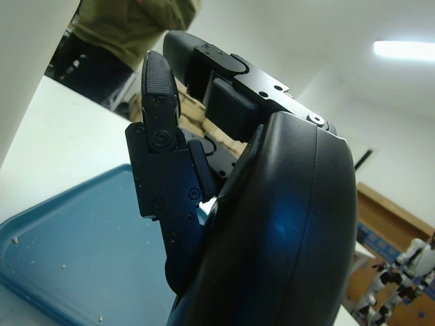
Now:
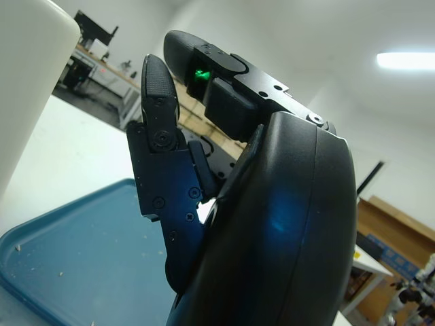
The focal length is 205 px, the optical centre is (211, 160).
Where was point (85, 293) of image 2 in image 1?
[89, 285]
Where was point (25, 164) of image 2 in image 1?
[16, 148]
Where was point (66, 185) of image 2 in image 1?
[61, 171]
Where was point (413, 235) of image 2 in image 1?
[396, 220]
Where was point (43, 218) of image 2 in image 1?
[40, 207]
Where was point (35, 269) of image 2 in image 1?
[35, 262]
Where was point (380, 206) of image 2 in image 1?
[366, 192]
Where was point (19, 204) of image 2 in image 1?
[13, 192]
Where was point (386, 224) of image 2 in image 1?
[371, 210]
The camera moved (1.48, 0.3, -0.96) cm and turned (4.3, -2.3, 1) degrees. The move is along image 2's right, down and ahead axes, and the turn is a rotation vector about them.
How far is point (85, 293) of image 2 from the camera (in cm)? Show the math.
In image 1: (89, 285)
Lens distortion: small
With the camera's turn undone = (89, 285) rotated by (-4.3, 2.3, -1) degrees = (96, 306)
Parallax in y = 306 − 293 = 13 px
Pixels from centre = 306 − 160 = 146 px
Depth = (focal length × move down − pixels from centre × move ahead) / parallax = (205 × 0.3 − 146 × (-0.96)) / 13 = (61.5 − (-140.16)) / 13 = 201.66 / 13 = 15.5 cm
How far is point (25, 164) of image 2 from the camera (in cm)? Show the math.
In image 1: (16, 148)
Lens distortion: small
With the camera's turn undone = (16, 148) rotated by (-4.3, 2.3, -1) degrees = (31, 167)
Parallax in x = 31 − 25 = 6 px, too small to triangulate
Depth by eye ≈ 23.7 cm
